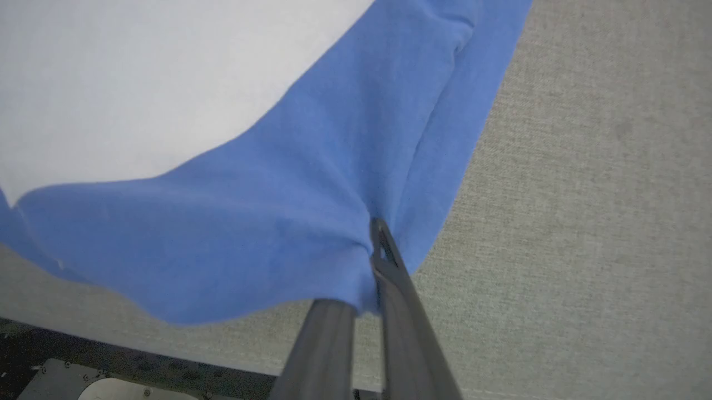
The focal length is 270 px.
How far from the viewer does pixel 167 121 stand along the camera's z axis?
0.11m

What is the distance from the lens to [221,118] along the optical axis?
0.11 metres

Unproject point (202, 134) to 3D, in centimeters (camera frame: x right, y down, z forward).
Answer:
(-6.2, -2.7, 11.0)

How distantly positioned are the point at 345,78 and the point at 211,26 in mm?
59

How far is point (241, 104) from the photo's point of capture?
0.364 feet

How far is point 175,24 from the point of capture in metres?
0.11

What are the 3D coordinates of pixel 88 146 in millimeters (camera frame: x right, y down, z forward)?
(-109, -22, 107)

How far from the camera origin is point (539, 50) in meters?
0.12

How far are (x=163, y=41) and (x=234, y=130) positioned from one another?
0.05m

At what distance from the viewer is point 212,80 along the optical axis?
0.11 meters

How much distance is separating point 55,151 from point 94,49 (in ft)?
0.15

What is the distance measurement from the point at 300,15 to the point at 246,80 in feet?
0.12

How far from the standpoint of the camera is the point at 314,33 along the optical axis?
0.11 metres

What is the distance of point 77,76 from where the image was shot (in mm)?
106

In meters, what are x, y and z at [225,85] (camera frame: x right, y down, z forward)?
(-0.053, -0.047, 0.110)

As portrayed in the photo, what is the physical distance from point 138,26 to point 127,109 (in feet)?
0.11

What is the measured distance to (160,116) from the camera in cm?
10.9
